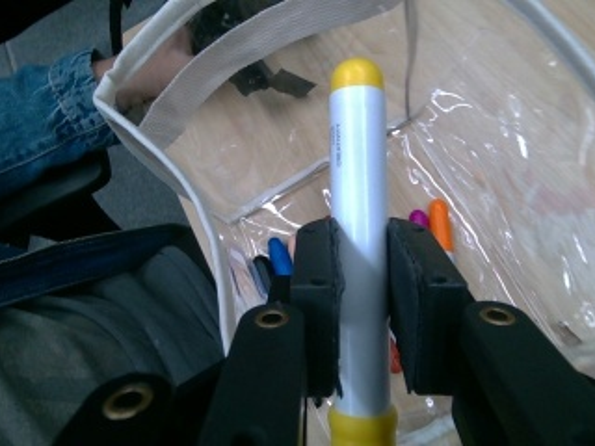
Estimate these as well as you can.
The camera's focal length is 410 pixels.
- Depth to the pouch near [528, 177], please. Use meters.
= 0.336
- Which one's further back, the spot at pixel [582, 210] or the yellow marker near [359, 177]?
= spot at pixel [582, 210]
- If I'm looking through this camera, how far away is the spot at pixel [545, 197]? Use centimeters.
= 32.7
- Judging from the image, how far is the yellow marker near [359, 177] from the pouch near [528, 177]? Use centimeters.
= 28.3
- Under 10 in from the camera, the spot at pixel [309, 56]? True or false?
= false
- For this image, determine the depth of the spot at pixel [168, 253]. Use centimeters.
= 49.1
